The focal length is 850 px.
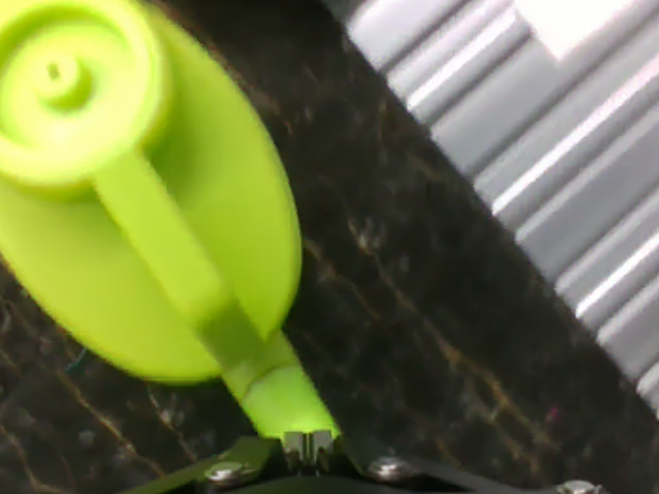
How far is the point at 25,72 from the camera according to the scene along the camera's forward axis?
31.6 cm

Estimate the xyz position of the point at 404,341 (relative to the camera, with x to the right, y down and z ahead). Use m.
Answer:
(0.043, 0.055, 0.498)

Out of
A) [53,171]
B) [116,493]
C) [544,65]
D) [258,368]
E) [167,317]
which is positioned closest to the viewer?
[53,171]

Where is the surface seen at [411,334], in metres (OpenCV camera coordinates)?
(0.048, 0.050, 0.499)

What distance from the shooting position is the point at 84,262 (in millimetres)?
327

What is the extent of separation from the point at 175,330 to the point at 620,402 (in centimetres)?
30.5

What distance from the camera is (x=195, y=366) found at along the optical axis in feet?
1.113

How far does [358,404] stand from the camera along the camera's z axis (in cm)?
49.5

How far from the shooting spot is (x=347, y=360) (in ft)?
1.618

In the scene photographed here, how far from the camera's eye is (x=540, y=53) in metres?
0.506

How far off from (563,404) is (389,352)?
0.111m

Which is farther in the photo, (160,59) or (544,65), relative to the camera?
(544,65)

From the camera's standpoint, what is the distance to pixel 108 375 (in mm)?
473

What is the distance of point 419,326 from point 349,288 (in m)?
0.047

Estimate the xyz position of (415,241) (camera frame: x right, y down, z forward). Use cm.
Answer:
(5.0, -0.3, 49.7)

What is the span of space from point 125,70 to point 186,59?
30 millimetres

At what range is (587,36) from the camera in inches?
20.05

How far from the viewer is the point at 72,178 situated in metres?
0.297

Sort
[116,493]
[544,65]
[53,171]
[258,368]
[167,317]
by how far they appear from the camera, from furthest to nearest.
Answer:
[544,65] > [116,493] > [258,368] > [167,317] > [53,171]

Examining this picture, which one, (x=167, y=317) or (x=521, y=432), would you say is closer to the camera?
(x=167, y=317)

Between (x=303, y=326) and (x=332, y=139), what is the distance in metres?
0.108

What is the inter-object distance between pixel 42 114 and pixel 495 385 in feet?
1.017

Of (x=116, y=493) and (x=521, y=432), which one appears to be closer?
(x=116, y=493)
